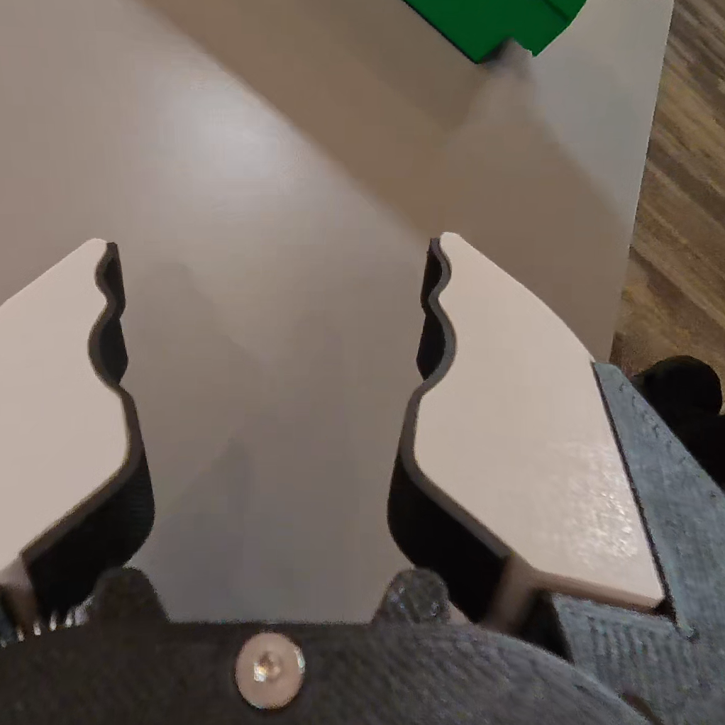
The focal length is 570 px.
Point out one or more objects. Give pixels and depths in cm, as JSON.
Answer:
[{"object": "wood-pattern floor", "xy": [718, 189], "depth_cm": 231.0}]

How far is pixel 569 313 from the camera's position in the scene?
28.9 cm

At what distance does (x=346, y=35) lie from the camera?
26.7 cm

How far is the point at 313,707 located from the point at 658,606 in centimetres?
3.8

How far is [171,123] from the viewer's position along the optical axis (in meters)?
0.194

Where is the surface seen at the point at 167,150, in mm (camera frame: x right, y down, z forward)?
(-71, -78, 189)

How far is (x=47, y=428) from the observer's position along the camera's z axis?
7.4 cm

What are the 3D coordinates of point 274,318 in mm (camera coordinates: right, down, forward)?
(-32, -17, 195)

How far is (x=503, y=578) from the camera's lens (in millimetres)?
70

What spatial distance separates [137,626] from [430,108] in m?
0.283

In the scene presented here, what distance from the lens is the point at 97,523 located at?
6.7 cm

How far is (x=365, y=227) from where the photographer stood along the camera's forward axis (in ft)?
0.764

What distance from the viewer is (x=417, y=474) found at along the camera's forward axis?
0.250 ft
